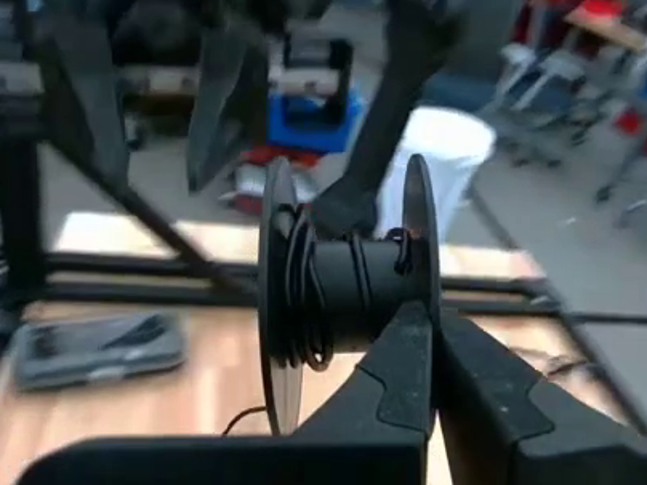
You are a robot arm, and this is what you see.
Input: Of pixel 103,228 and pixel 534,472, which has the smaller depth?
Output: Pixel 534,472
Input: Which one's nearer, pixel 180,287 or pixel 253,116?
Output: Pixel 253,116
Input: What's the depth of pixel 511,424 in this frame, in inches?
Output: 2.3 inches
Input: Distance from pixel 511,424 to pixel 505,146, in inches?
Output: 154.5 inches
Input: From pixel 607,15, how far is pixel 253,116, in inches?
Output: 169.5 inches
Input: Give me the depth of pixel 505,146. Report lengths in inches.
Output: 145.0 inches
